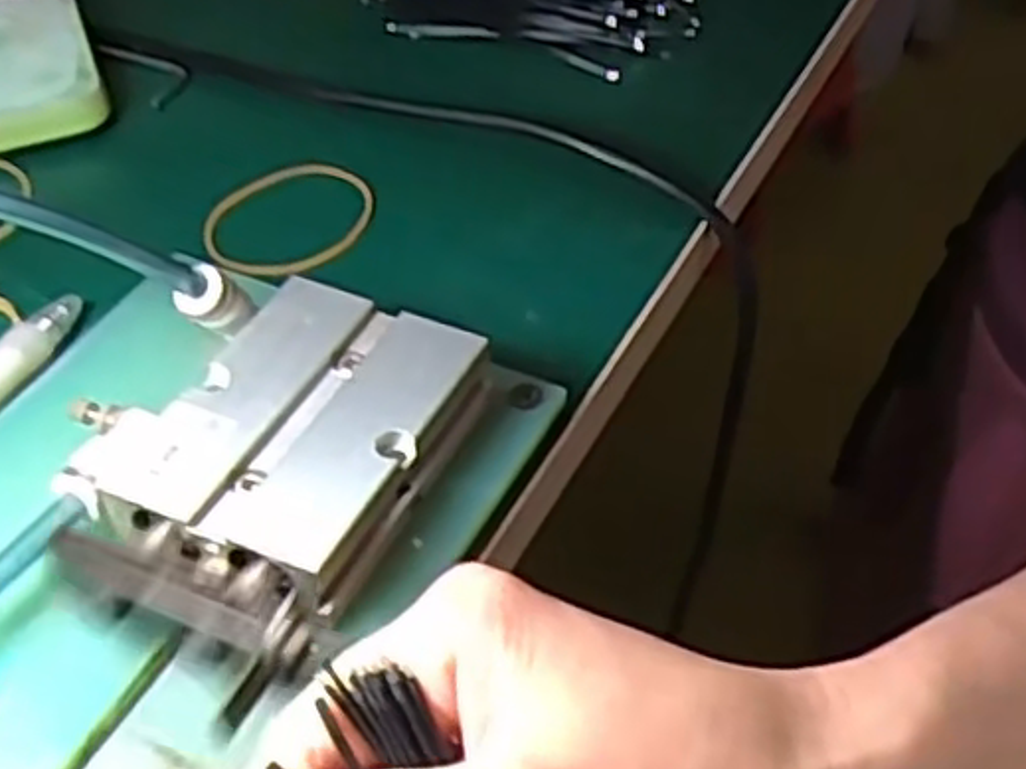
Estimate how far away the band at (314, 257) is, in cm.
36.2
